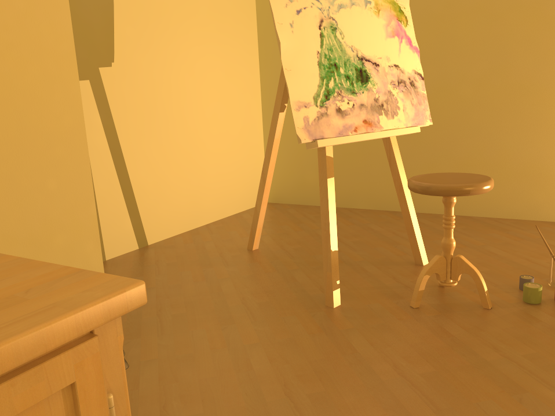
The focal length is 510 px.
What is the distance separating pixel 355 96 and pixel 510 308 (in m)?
1.15

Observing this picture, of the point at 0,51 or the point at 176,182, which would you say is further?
the point at 176,182

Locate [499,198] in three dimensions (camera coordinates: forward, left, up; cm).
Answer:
(368, -158, 7)

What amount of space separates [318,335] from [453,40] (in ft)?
8.40

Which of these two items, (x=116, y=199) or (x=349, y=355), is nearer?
(x=349, y=355)

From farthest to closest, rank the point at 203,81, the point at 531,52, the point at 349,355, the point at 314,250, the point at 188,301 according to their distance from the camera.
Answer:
1. the point at 203,81
2. the point at 531,52
3. the point at 314,250
4. the point at 188,301
5. the point at 349,355

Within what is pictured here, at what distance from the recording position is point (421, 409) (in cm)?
151

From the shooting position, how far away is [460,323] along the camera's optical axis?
2.06 metres

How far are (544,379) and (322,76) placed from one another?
1.44 meters

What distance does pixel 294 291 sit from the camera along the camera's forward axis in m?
2.49

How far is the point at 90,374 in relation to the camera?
0.54m

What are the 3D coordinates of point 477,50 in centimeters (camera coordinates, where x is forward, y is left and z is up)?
(356, -138, 108)

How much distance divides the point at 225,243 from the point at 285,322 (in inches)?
52.6

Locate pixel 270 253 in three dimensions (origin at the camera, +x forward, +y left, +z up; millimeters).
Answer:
(3151, 45, -278)

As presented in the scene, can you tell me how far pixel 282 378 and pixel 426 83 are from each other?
9.06 feet

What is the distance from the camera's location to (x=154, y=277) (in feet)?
9.23

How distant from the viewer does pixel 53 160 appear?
1263 millimetres

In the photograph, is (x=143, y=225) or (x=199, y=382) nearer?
(x=199, y=382)

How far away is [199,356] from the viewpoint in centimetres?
190

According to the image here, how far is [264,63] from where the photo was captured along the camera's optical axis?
445 centimetres

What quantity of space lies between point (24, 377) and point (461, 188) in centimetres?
184

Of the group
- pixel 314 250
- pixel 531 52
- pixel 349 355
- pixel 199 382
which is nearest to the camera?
pixel 199 382

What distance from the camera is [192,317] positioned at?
7.38 feet
